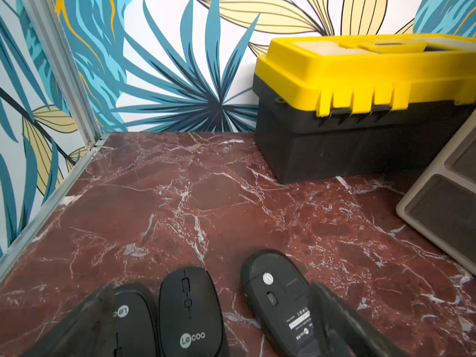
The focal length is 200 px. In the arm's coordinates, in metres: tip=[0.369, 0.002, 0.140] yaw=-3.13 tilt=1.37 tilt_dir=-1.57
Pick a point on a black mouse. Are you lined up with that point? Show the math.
Black mouse: at (192, 330)
Where the gripper would land if it went straight down: (207, 353)
Offset right in the picture ≈ -0.013 m
Offset up in the picture ≈ 0.014 m
Picture right, in the arm's axes = (cos(yaw), sin(yaw)) = (cos(-3.13), sin(-3.13)) = (-1.000, -0.012)
Picture up, in the arm's axes = (-sin(yaw), cos(yaw)) = (0.012, -1.000)
Move = offset right × picture right + offset up × picture up = -0.013 × (-1.000, -0.012) + 0.014 × (0.012, -1.000) = (0.013, -0.014) m
New position = tip + move = (0.369, 0.002) + (0.013, -0.014) = (0.382, -0.012) m
Distance to move = √(0.013² + (-0.014)²) = 0.019 m
Lined up (within 0.02 m)? 0.019 < 0.02, so yes
